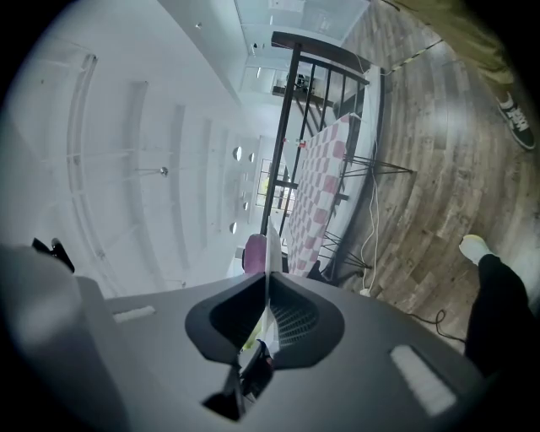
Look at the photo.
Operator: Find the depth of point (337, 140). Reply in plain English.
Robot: Point (337, 140) lies at roughly 558 millimetres from the camera.
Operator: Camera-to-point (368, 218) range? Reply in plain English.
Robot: The camera is separated from point (368, 218) by 1162 millimetres.
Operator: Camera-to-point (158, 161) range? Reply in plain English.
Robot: Looking through the camera, point (158, 161) is about 2415 millimetres away.
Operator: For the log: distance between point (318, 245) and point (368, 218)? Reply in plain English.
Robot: The direct distance between point (318, 245) and point (368, 218) works out to 839 millimetres.
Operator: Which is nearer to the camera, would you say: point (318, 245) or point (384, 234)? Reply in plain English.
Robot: Checking point (318, 245) against point (384, 234), the one with less depth is point (318, 245).
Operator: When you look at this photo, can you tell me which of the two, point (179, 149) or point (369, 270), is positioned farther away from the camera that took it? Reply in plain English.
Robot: In terms of distance to the camera, between point (179, 149) and point (369, 270) the larger belongs to point (179, 149).
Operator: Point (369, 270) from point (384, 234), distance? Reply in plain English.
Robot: The direct distance between point (369, 270) and point (384, 234) works out to 390 millimetres.
